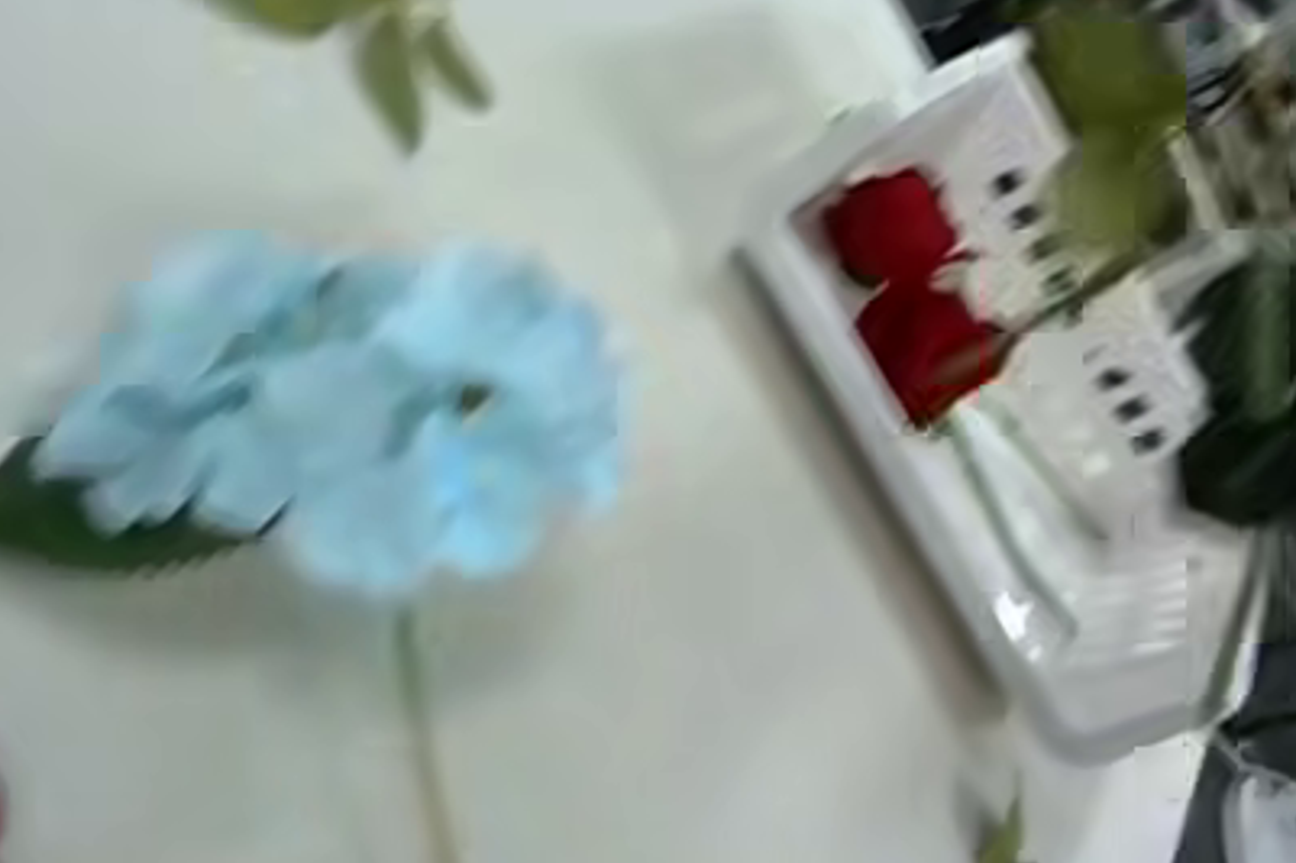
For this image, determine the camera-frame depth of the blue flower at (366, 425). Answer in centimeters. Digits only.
32
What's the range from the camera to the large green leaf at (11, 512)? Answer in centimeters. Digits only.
33
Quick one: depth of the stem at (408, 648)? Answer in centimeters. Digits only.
43
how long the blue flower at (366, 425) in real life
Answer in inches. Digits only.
6
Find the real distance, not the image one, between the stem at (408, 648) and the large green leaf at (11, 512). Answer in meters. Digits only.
0.15
